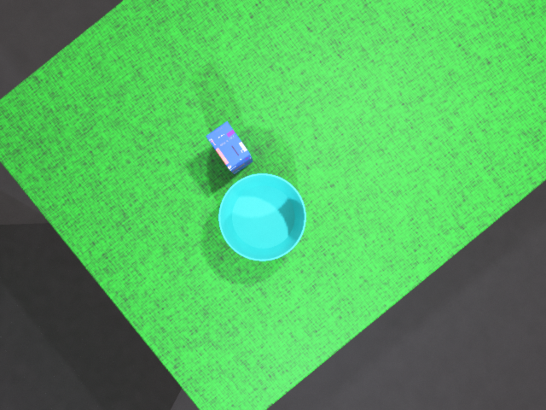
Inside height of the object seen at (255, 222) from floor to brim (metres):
0.07 m
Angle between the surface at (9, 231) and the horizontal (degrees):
90°
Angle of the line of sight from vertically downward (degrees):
1°
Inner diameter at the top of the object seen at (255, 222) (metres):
0.11 m
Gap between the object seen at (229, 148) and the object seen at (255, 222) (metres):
0.02 m
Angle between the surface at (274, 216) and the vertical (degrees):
90°
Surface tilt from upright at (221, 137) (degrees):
90°
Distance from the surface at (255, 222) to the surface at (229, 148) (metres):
0.13 m
